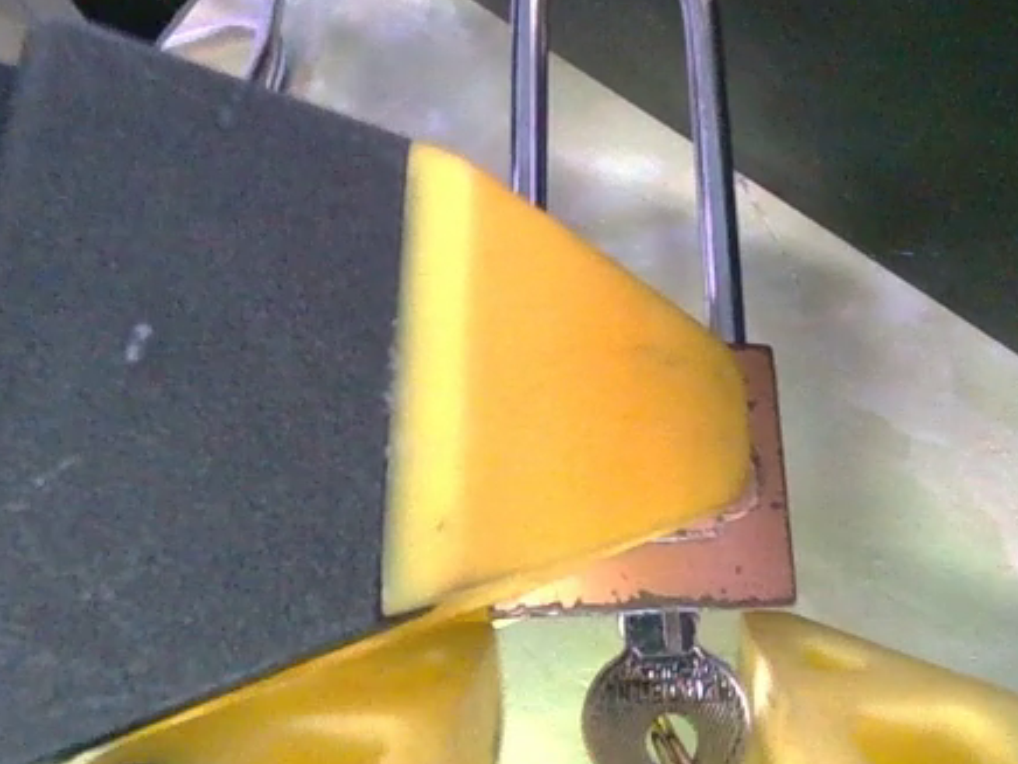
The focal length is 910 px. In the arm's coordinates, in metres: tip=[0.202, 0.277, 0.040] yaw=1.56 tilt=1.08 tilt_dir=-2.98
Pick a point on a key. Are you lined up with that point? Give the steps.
Key: at (659, 711)
Spot straight below the gripper: (619, 661)
Gap right in the image: about 0.005 m
Gap up in the image: about -0.006 m
Image right, in the arm's axes = (cos(yaw), sin(yaw)) = (cos(1.56), sin(1.56)) = (0.011, 1.000)
Image up, in the arm's axes = (-sin(yaw), cos(yaw)) = (-1.000, 0.011)
Move = gap right * image right + gap up * image up = 0.005 * (0.011, 1.000) + (-0.006) * (-1.000, 0.011) = (0.006, 0.005) m
New position = tip + move = (0.202, 0.277) + (0.006, 0.005) = (0.208, 0.282) m
Length of the move = sqrt(0.006^2 + 0.005^2) = 0.008 m
Lined up (within 0.02 m)? 0.008 < 0.02, so yes
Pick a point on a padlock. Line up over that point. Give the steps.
Padlock: at (764, 503)
Spot straight below the gripper: (619, 661)
Gap right in the image: about 0.019 m
Gap up in the image: about 0.008 m
Image right, in the arm's axes = (cos(yaw), sin(yaw)) = (cos(1.56), sin(1.56)) = (0.011, 1.000)
Image up, in the arm's axes = (-sin(yaw), cos(yaw)) = (-1.000, 0.011)
Move = gap right * image right + gap up * image up = 0.019 * (0.011, 1.000) + 0.008 * (-1.000, 0.011) = (-0.008, 0.019) m
New position = tip + move = (0.202, 0.277) + (-0.008, 0.019) = (0.194, 0.296) m
Length of the move = sqrt((-0.008)^2 + 0.019^2) = 0.021 m
Lined up to begin with (within 0.02 m)? 0.021 >= 0.02, so no
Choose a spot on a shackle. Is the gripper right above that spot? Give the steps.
Shackle: at (720, 139)
Spot straight below the gripper: (619, 661)
Gap right in the image: about 0.021 m
Gap up in the image: about 0.046 m
Image right, in the arm's axes = (cos(yaw), sin(yaw)) = (cos(1.56), sin(1.56)) = (0.011, 1.000)
Image up, in the arm's axes = (-sin(yaw), cos(yaw)) = (-1.000, 0.011)
Move = gap right * image right + gap up * image up = 0.021 * (0.011, 1.000) + 0.046 * (-1.000, 0.011) = (-0.046, 0.022) m
New position = tip + move = (0.202, 0.277) + (-0.046, 0.022) = (0.156, 0.299) m
Length of the move = sqrt((-0.046)^2 + 0.022^2) = 0.051 m
Lined up (within 0.02 m)? 0.051 >= 0.02, so no
